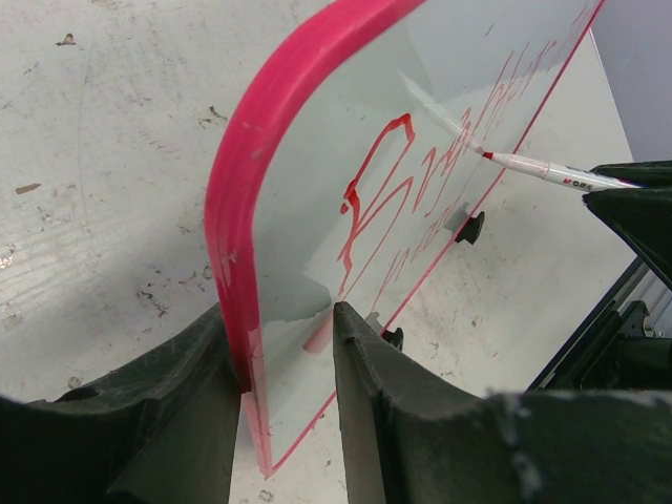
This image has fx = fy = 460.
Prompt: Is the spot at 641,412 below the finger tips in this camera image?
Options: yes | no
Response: yes

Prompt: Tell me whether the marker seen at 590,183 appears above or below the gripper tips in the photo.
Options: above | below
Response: above

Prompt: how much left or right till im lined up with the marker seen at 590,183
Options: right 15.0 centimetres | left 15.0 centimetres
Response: right 15.0 centimetres

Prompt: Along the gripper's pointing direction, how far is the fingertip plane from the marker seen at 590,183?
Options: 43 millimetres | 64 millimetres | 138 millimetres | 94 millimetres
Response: 94 millimetres

